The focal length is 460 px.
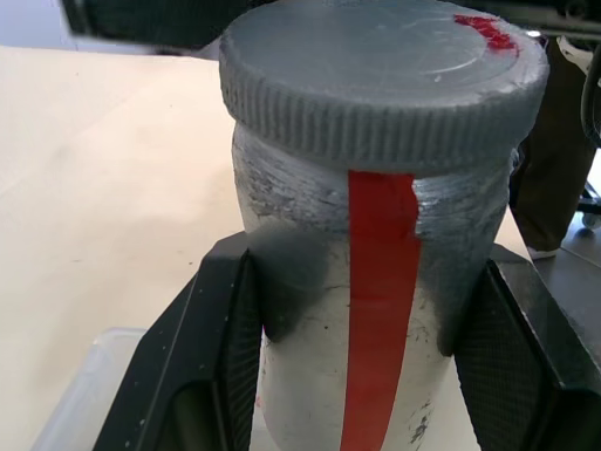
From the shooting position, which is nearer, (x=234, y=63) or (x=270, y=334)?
(x=234, y=63)

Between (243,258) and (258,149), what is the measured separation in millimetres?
23

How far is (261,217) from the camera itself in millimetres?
70

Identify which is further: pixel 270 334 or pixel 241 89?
pixel 270 334

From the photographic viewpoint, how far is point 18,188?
378 mm

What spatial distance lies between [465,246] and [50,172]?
411 millimetres

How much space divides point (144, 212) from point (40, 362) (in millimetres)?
137

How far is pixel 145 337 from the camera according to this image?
6.7 centimetres

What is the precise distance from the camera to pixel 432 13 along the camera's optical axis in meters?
0.078

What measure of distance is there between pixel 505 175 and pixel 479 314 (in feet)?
0.083

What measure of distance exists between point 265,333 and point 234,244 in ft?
0.069

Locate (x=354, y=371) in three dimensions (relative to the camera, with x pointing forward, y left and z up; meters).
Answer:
(0.077, -0.009, -0.024)

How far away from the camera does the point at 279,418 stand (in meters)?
0.098

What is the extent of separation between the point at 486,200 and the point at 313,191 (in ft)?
0.080

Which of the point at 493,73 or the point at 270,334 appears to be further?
the point at 270,334

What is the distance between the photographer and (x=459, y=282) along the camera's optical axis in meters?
0.070

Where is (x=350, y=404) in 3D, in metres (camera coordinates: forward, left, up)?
(0.083, -0.009, -0.032)

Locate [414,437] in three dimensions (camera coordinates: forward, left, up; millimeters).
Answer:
(96, -24, -44)

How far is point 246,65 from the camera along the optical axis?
60 millimetres

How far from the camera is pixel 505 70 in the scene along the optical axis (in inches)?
2.39

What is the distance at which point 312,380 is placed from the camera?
82 mm
